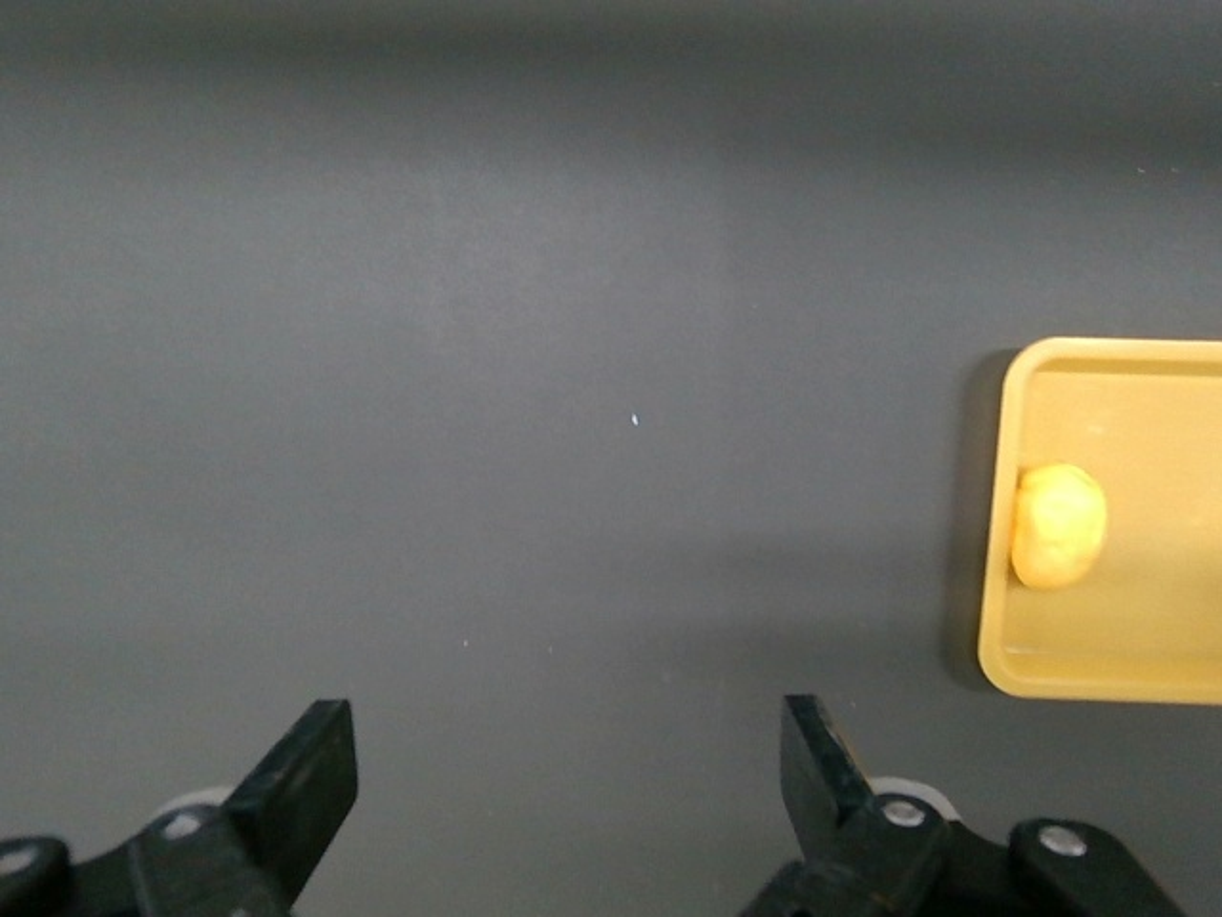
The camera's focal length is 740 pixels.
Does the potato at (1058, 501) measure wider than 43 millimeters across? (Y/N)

Y

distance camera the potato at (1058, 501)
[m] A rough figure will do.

0.51

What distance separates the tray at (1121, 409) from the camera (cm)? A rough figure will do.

54

